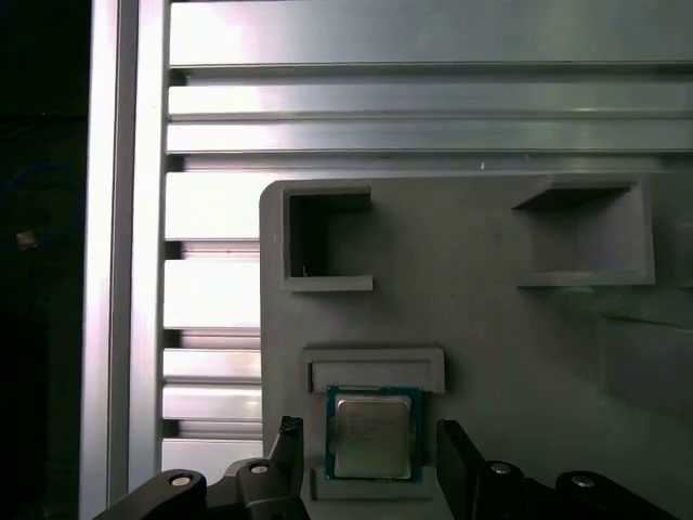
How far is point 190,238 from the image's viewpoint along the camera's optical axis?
194 mm

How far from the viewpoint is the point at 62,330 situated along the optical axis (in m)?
1.056

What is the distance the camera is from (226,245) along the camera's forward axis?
7.66 inches

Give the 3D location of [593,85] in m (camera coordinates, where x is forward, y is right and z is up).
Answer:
(0.190, 0.111, 0.081)

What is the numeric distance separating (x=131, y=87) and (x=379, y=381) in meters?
0.175

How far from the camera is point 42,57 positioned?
42.37 inches

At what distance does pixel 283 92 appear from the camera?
19.5 cm

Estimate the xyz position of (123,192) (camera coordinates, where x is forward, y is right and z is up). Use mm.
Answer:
(196, -103, 34)

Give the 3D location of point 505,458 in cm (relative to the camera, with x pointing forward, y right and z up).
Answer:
(17.8, 6.6, -8.1)

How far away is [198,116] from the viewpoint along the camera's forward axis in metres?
0.196

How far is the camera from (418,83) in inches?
7.59

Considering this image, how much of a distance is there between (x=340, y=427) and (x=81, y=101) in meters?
1.223

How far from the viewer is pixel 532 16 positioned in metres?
0.191

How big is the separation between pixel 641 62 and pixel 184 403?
0.255 meters

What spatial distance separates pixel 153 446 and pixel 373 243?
0.134 metres

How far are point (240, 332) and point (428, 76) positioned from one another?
143 mm

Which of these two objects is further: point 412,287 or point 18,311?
point 18,311

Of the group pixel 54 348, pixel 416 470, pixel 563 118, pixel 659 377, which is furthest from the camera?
pixel 54 348

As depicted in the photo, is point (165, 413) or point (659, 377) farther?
point (165, 413)

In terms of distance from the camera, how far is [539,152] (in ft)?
0.623

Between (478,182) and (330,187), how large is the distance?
7.1 cm

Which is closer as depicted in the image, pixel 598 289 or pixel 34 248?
pixel 598 289

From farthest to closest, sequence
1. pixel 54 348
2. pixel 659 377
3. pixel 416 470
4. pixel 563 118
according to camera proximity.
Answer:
1. pixel 54 348
2. pixel 563 118
3. pixel 416 470
4. pixel 659 377
